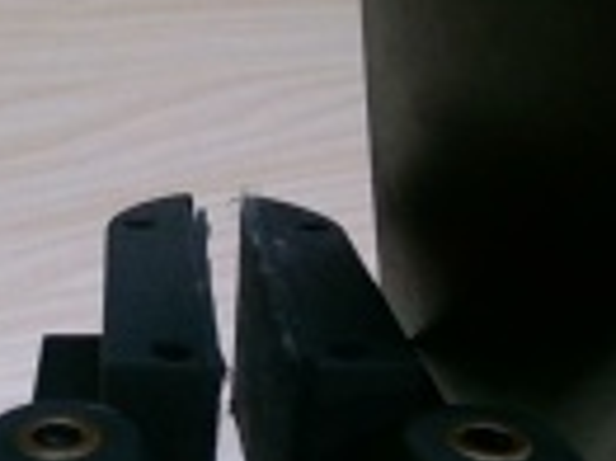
How far does the camera sit from pixel <91, 204> in m?

0.309

How far does the camera sit from pixel <115, 87> in m?

0.351

How far does the camera sit from pixel <524, 444> in m?

0.076

How far does the camera sit from pixel <119, 44> in m?

0.366

